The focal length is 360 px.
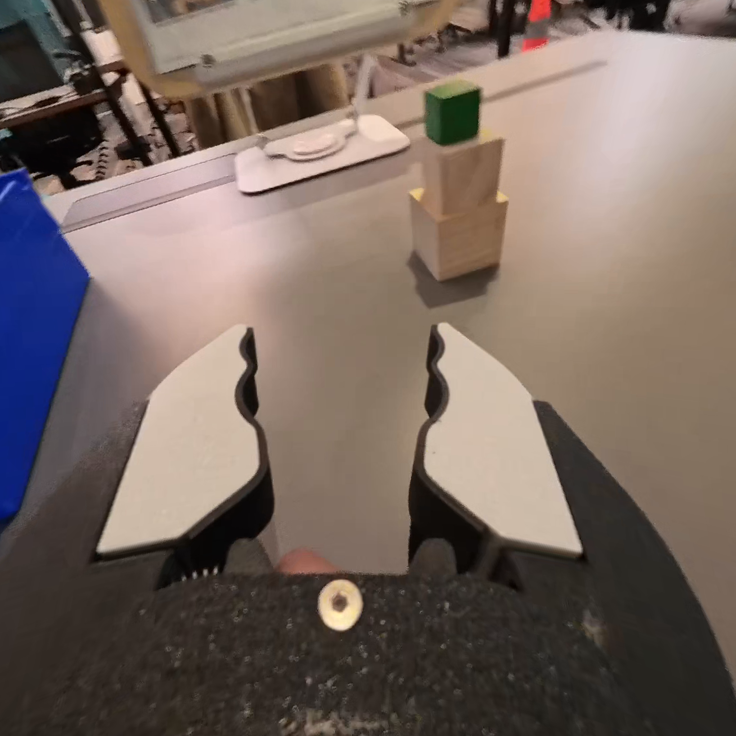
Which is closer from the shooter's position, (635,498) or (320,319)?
(635,498)

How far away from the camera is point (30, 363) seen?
0.23 meters

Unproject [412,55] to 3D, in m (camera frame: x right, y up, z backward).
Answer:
(0.477, 3.445, -3.857)

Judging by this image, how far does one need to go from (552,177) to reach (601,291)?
0.553ft

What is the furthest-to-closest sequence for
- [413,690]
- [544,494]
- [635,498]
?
[635,498]
[544,494]
[413,690]

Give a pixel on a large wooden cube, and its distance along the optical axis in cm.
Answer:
(458,238), 25.2 cm

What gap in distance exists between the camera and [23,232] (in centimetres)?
25.9

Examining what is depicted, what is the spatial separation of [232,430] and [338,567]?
0.366 ft

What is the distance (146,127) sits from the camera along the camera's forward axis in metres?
2.19

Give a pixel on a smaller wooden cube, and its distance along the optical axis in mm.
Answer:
[461,175], 224 mm

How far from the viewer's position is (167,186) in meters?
0.49

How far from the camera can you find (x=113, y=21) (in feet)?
0.98

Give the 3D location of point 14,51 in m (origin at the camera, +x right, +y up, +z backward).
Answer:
(-2.128, 1.907, -1.960)

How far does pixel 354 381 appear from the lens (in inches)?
8.90

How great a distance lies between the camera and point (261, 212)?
0.39m

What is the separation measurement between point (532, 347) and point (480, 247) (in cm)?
8.5

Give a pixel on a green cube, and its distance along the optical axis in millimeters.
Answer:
[452, 112], 205 millimeters

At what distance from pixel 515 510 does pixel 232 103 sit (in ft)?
5.54

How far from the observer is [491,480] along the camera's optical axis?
0.07 meters

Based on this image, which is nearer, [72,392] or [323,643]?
[323,643]
